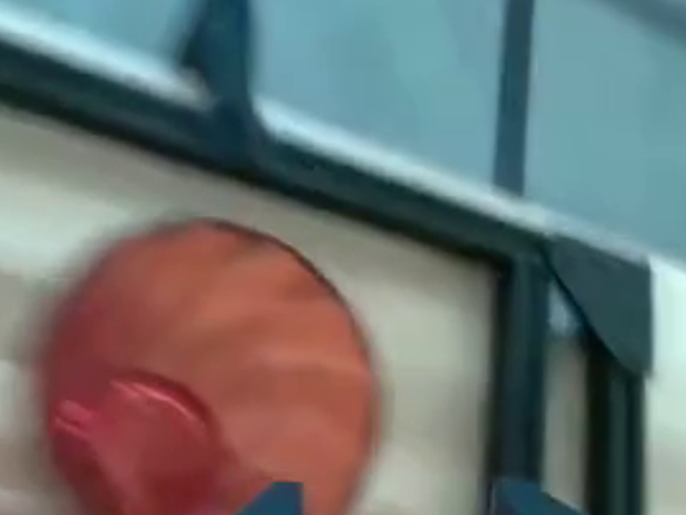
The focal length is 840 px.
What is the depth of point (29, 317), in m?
0.317
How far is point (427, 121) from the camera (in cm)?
155.4
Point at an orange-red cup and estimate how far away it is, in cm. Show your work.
Location: (207, 409)
Opposite edges: (39, 408), (376, 366)
Size in the image = sqrt((376 - 39)^2 + (408 - 366)^2) = 340 px
Physical size ≈ 13.7 cm
Depth = focal length * physical size / size in the image = 840 * 13.7 / 340 = 33.8 cm
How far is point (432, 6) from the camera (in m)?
1.638
